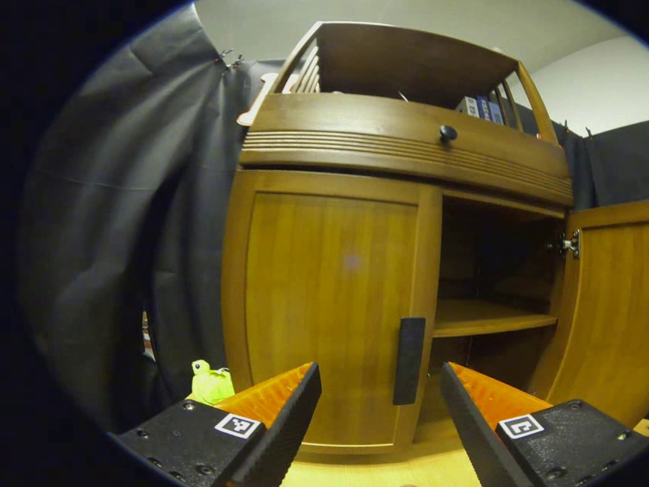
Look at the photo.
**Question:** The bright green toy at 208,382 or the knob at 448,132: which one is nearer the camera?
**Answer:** The knob

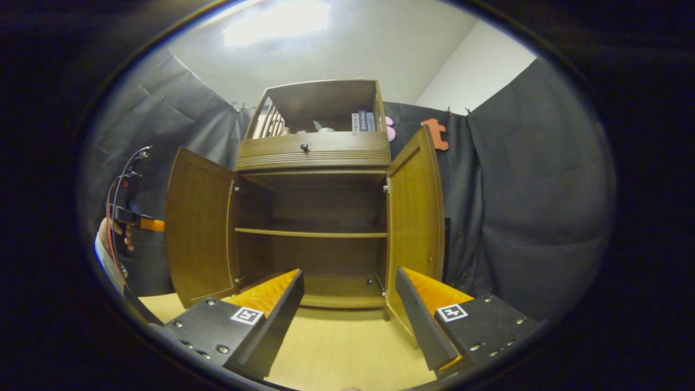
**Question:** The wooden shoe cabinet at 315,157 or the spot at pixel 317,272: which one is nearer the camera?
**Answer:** The wooden shoe cabinet at 315,157

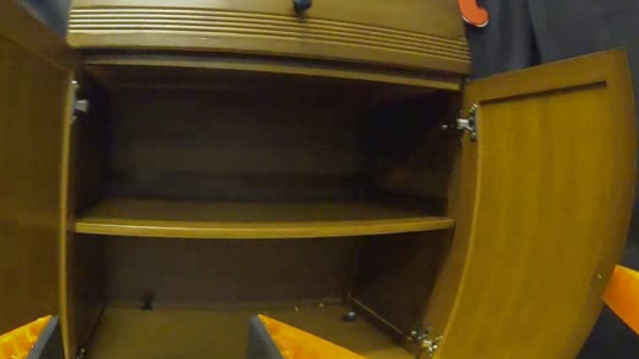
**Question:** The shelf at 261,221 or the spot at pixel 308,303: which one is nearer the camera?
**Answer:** The shelf at 261,221

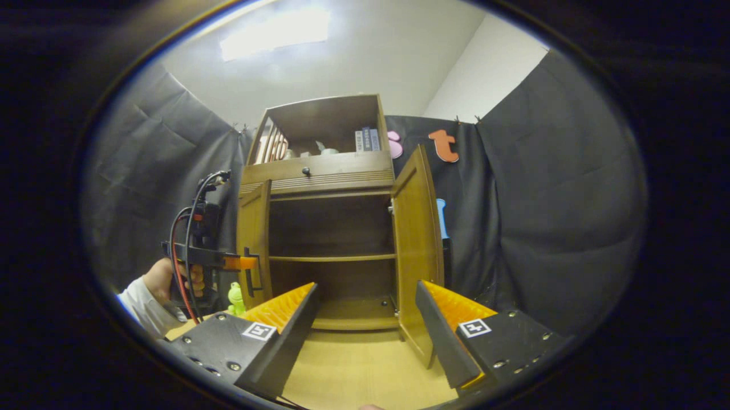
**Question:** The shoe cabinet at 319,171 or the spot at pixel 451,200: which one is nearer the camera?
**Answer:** The shoe cabinet at 319,171

